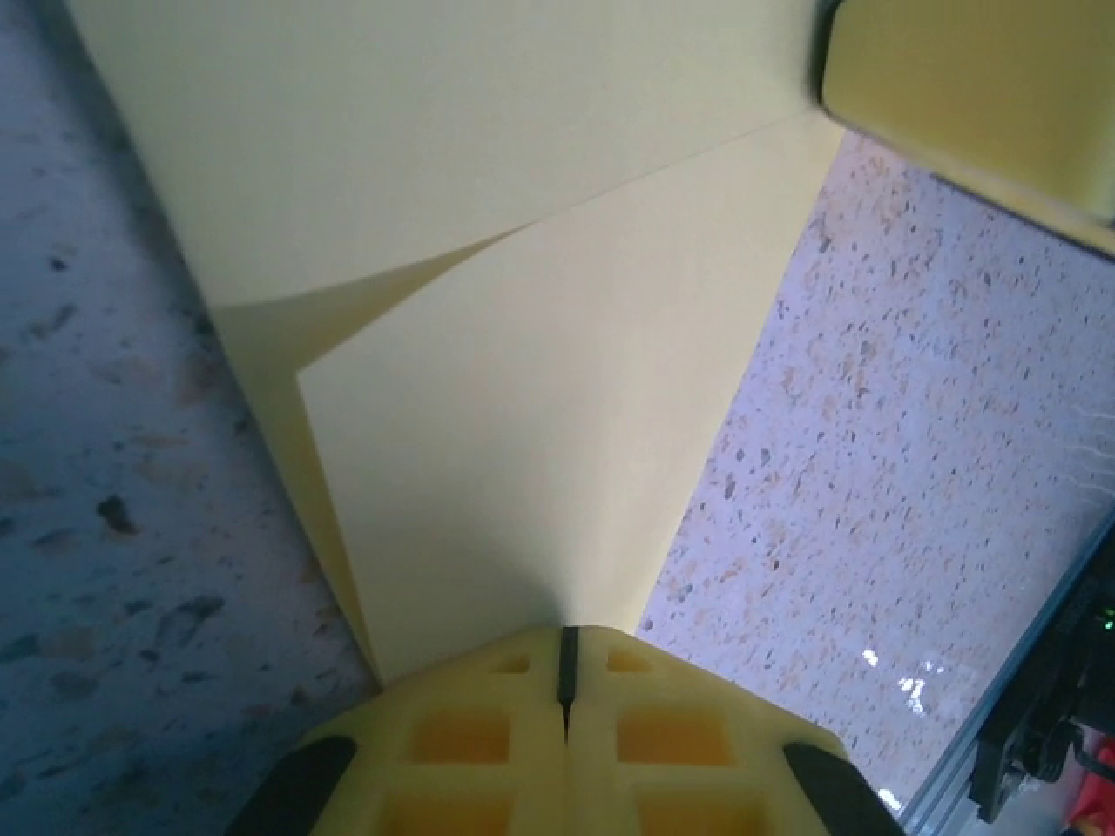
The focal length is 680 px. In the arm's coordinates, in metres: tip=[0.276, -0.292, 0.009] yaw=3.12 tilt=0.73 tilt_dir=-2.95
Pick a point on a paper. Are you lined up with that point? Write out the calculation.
Paper: pixel (370, 166)
Spot straight below the gripper: (556, 658)
Error right in the image ≈ -0.022 m
Error up in the image ≈ 0.065 m
Image right, in the arm's axes = (cos(yaw), sin(yaw)) = (cos(3.12), sin(3.12)) = (-1.000, 0.022)
Image up, in the arm's axes = (-sin(yaw), cos(yaw)) = (-0.022, -1.000)
Move = error right × image right + error up × image up = -0.022 × (-1.000, 0.022) + 0.065 × (-0.022, -1.000) = (0.021, -0.065) m
Target = tip + move = (0.276, -0.292) + (0.021, -0.065) = (0.297, -0.357) m
Length of the move = √(0.021² + (-0.065)²) = 0.068 m
Lined up (within 0.02 m)? 0.068 ≥ 0.02, so no
